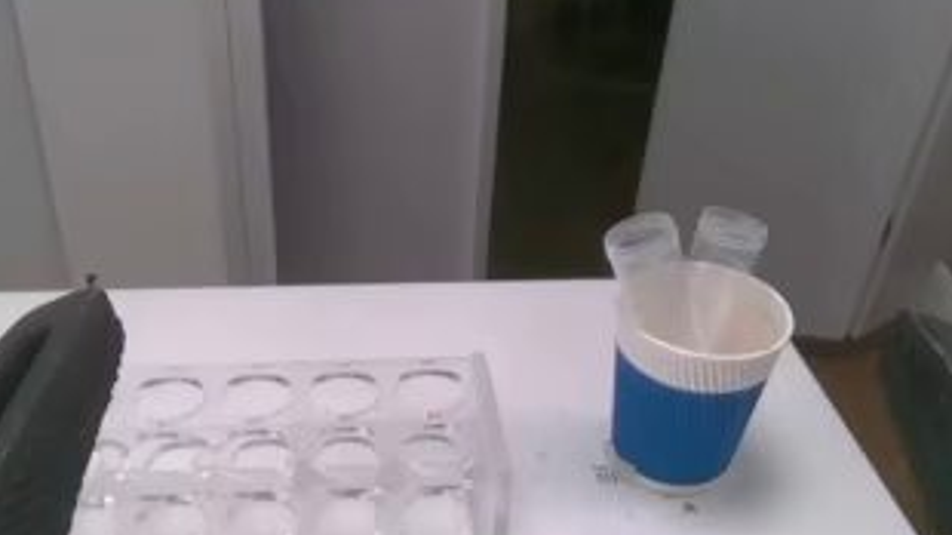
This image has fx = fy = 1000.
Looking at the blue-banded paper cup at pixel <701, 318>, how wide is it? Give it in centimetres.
about 6.3 cm
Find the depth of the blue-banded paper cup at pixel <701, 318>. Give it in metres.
about 0.459 m
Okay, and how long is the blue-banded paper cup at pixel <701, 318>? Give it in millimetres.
about 104 mm
